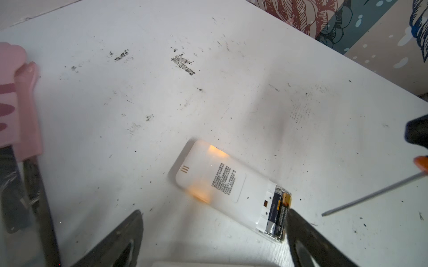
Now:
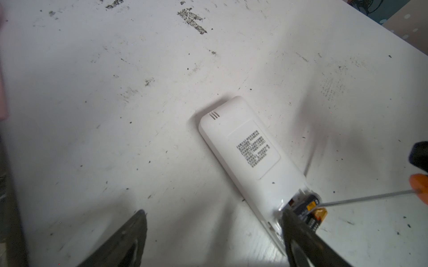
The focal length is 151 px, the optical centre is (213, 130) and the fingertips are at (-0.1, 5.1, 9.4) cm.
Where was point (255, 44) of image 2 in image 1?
[234, 79]
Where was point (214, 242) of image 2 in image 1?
[201, 244]
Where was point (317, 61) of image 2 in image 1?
[287, 89]
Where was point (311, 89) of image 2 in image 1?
[282, 114]
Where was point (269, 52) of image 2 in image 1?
[246, 86]
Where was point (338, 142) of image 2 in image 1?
[304, 157]
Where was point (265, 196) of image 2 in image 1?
[245, 214]
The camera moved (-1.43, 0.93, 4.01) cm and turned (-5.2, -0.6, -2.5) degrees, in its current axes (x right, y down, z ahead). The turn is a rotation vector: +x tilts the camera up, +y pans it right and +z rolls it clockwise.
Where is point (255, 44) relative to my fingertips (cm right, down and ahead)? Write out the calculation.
In image 1: (234, 79)
Lens distortion: small
Corrected for the turn = (234, 79) rotated by (5.2, 0.6, 2.5) degrees = (239, 64)
Disparity in y = 64 - 44 = 20 px
Pixels from centre = 64 - 130 = -66 px
Depth = (focal length × move down - pixels from centre × move ahead) / disparity = (151 × 0.93 - (-66) × 4.01) / 20 = (140.43 - (-264.66)) / 20 = 405.09 / 20 = 20.3 cm
Right of the camera ≈ 5.7 cm
Down from the camera ≈ -10.9 cm
From the fingertips = (right, down, depth) - fingertips = (5.7, -10.9, 20.3) - (-0.1, 5.1, 9.4) = (5.8, -16.0, 10.9) cm
Between the fingers? no
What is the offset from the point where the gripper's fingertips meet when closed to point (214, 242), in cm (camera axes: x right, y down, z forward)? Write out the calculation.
In image 1: (201, 244)
Lens distortion: small, but non-square pixels can throw off triangulation
Depth by eye ≈ 11.4 cm
Right of the camera ≈ 0.1 cm
Down from the camera ≈ 8.0 cm
From the fingertips = (right, down, depth) - fingertips = (0.1, 8.0, 11.4) - (-0.1, 5.1, 9.4) = (0.2, 2.9, 2.0) cm
Between the fingers? no
